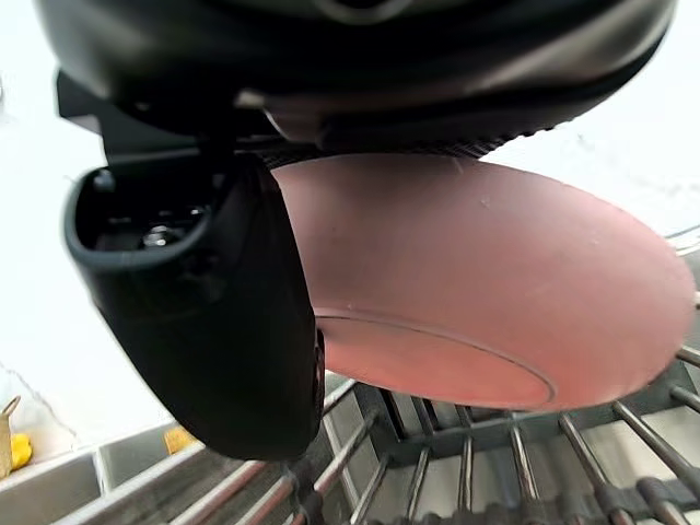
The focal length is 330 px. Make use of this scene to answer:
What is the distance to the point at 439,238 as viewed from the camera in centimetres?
7.8

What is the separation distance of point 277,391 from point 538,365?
0.072m

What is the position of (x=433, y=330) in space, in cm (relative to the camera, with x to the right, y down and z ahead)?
(1.9, 1.5, 8.1)

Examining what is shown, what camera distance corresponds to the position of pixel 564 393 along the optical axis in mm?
88

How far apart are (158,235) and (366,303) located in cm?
4.6

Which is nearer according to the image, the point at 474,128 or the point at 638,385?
the point at 474,128

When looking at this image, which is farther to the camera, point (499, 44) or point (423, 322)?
point (423, 322)

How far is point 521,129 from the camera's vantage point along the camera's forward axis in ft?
0.203

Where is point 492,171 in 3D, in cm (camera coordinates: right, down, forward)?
(3.1, -2.2, 7.6)

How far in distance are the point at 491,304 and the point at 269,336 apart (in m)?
0.054

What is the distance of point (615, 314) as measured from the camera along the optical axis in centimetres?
8.8

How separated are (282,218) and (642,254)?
0.092m

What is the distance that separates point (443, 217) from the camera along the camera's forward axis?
77mm

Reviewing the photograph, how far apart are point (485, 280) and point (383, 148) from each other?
1.55 inches

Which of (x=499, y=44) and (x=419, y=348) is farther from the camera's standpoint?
(x=419, y=348)

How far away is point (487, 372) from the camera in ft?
0.319

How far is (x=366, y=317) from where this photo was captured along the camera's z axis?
0.266ft

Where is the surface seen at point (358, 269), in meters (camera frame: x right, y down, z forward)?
(0.001, 0.000, 0.079)

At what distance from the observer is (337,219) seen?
0.079 meters

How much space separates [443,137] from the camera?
0.064m

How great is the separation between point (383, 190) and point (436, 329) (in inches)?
1.41
